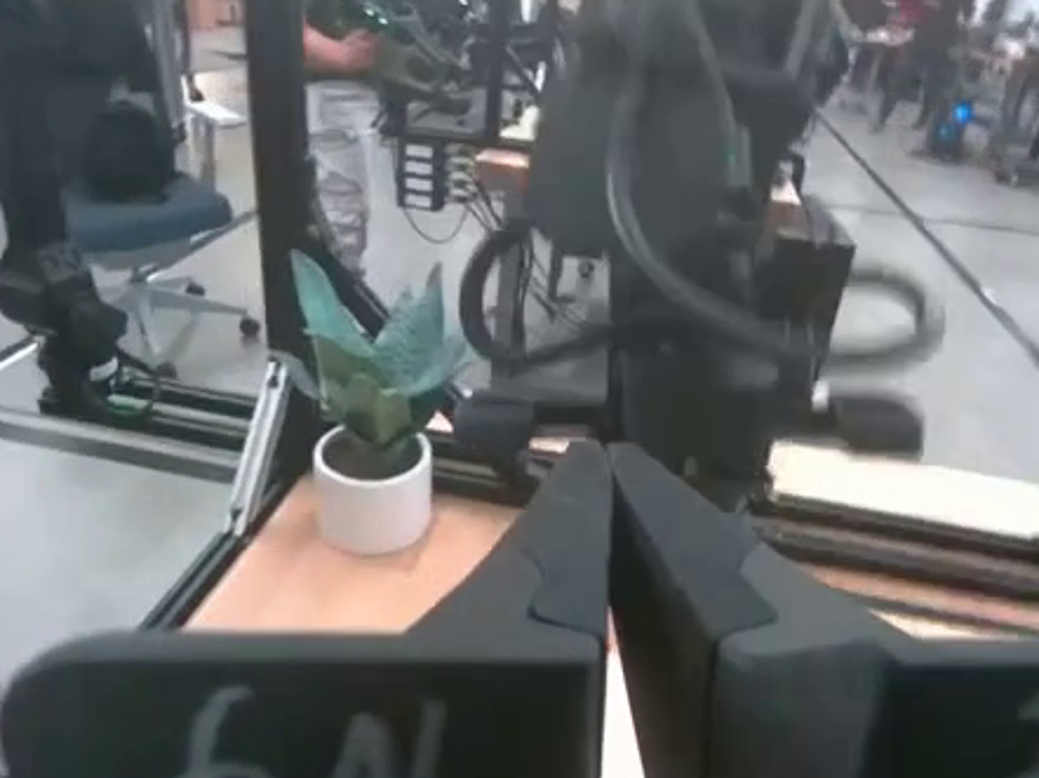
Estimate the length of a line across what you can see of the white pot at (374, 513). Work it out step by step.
Real size ~ 9.3 cm
Opposite edges: (318, 491), (431, 491)
Apparent size = 431 - 318 = 113 px
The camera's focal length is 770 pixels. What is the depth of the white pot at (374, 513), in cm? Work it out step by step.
Distance = focal length * real size / apparent size = 770 * 9.3 / 113 = 63.4 cm
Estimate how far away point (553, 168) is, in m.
0.236
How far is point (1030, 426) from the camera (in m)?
2.747
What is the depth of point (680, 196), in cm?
22.6
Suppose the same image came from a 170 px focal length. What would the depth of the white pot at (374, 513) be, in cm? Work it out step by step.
Distance = focal length * real size / apparent size = 170 * 9.3 / 113 = 14.0 cm
